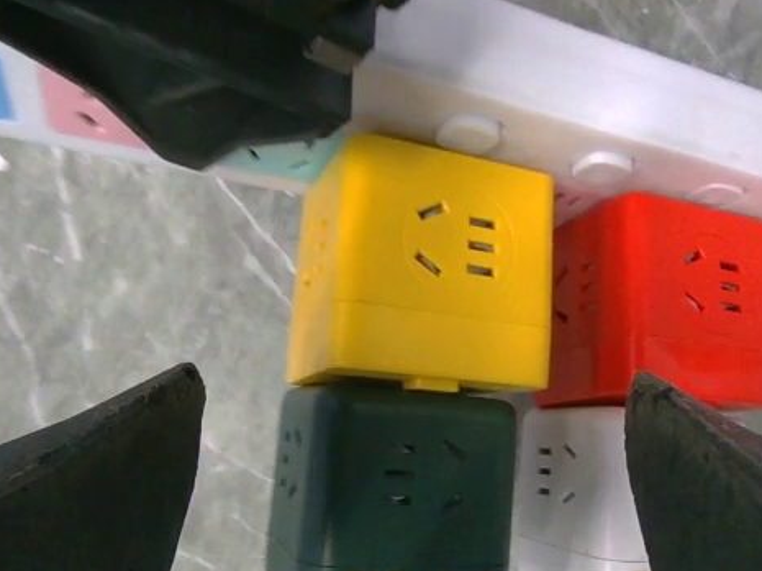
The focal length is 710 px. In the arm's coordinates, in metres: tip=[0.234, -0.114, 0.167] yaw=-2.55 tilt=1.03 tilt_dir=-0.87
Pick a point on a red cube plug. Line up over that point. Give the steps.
Red cube plug: at (667, 304)
Going straight down, the gripper lands at: (430, 384)
Offset right in the image ≈ 0.062 m
Offset up in the image ≈ 0.024 m
Image right, in the arm's axes = (cos(yaw), sin(yaw)) = (cos(-2.55), sin(-2.55)) = (-0.830, -0.558)
Image up, in the arm's axes = (-sin(yaw), cos(yaw)) = (0.558, -0.830)
Move = offset right · image right + offset up · image up = 0.062 · (-0.830, -0.558) + 0.024 · (0.558, -0.830) = (-0.038, -0.055) m
Target = tip + move = (0.234, -0.114) + (-0.038, -0.055) = (0.196, -0.169) m
Distance to move = √((-0.038)² + (-0.055)²) = 0.067 m
Lined up already (within 0.02 m)? 0.067 ≥ 0.02, so no
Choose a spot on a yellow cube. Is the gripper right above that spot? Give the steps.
Yellow cube: at (421, 287)
Going straight down, the gripper lands at: (430, 384)
Offset right in the image ≈ -0.002 m
Offset up in the image ≈ 0.023 m
Image right, in the arm's axes = (cos(yaw), sin(yaw)) = (cos(-2.55), sin(-2.55)) = (-0.830, -0.558)
Image up, in the arm's axes = (-sin(yaw), cos(yaw)) = (0.558, -0.830)
Move = offset right · image right + offset up · image up = -0.002 · (-0.830, -0.558) + 0.023 · (0.558, -0.830) = (0.014, -0.018) m
Target = tip + move = (0.234, -0.114) + (0.014, -0.018) = (0.248, -0.132) m
Distance to move = √(0.014² + (-0.018)²) = 0.023 m
Lined up (within 0.02 m)? 0.023 ≥ 0.02, so no
